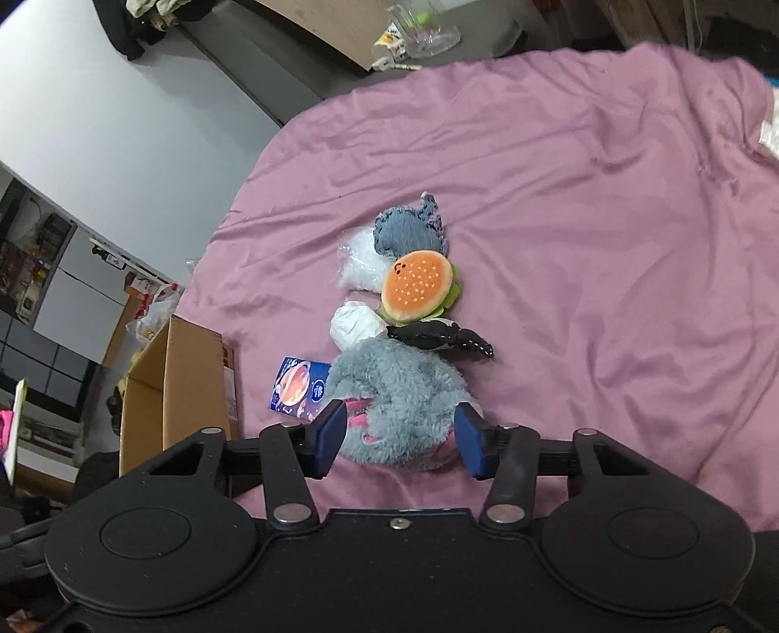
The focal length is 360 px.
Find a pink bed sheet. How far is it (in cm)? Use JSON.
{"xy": [607, 192], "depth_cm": 24.4}
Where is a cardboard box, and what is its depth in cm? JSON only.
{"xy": [179, 390], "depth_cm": 31.1}
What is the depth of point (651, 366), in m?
0.179
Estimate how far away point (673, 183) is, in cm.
21.5
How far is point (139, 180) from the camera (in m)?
1.111
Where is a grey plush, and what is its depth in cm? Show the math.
Pixel: (415, 392)
Edge pixels: (391, 464), (409, 346)
Apparent size = √((409 - 391)² + (464 - 346)²) = 119 px
Real size ≈ 6.9 cm
Distance = focal length · real size / apparent size = 360 · 6.9 / 119 = 20.9 cm
